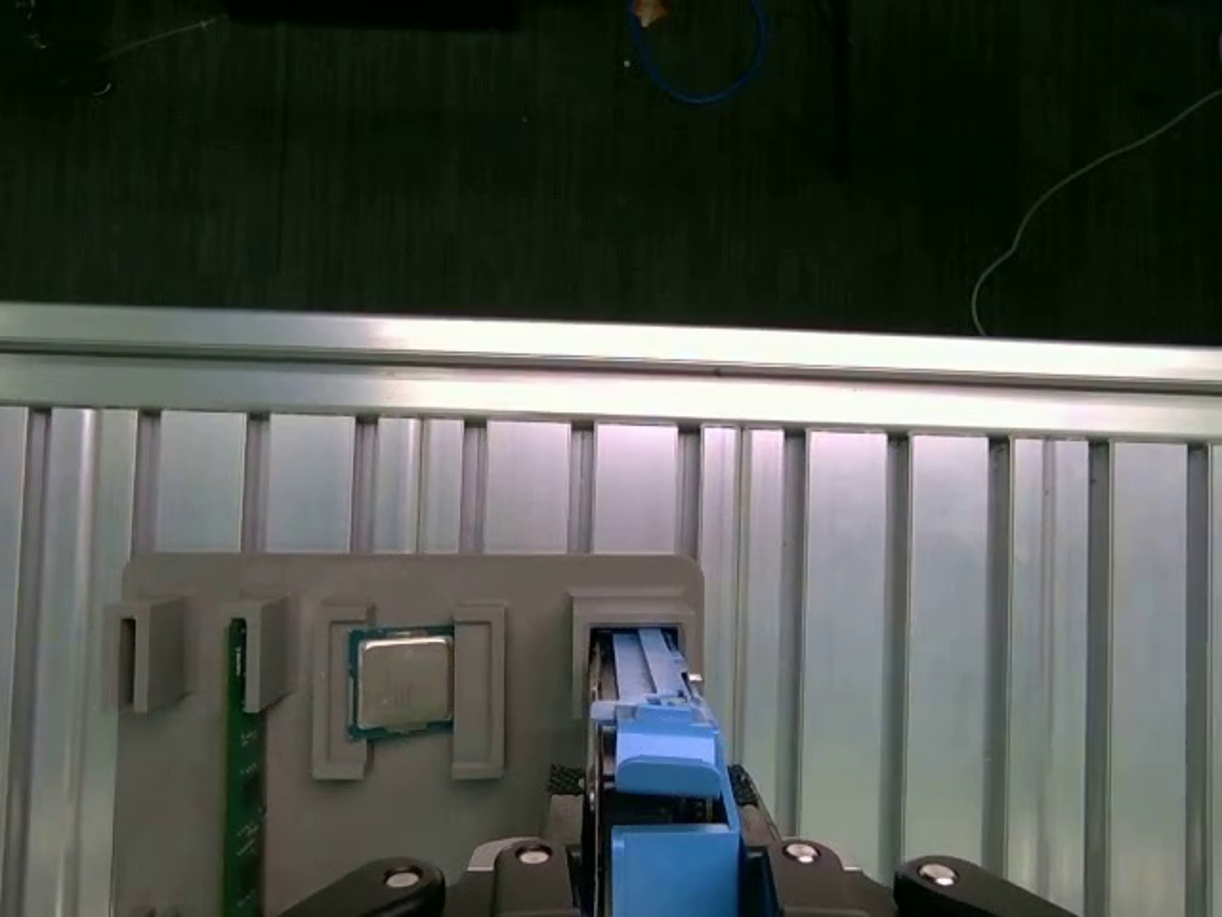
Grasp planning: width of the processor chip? Somewhere near 33 mm.
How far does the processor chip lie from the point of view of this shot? Roughly 260 mm.
